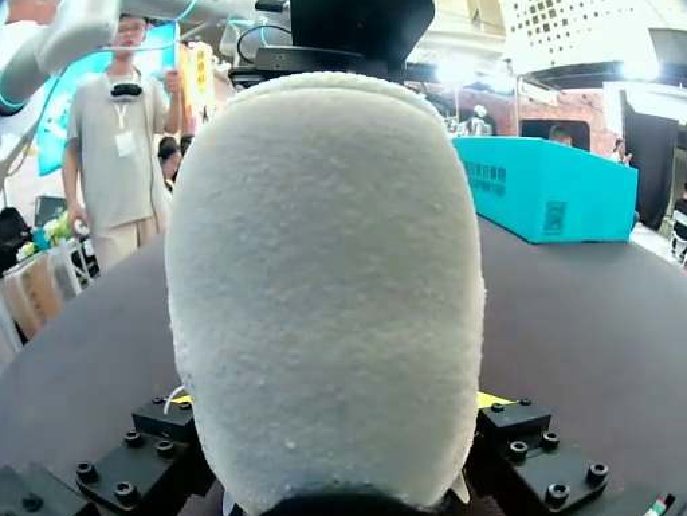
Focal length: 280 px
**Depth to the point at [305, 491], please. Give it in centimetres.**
The camera is 4.0 cm from the point at [305, 491].

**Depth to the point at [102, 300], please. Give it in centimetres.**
The camera is 24.9 cm from the point at [102, 300].

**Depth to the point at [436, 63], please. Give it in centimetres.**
The camera is 462.1 cm from the point at [436, 63].

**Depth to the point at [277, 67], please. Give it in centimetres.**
The camera is 13.2 cm from the point at [277, 67].

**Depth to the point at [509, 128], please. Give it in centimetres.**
The camera is 449.6 cm from the point at [509, 128].

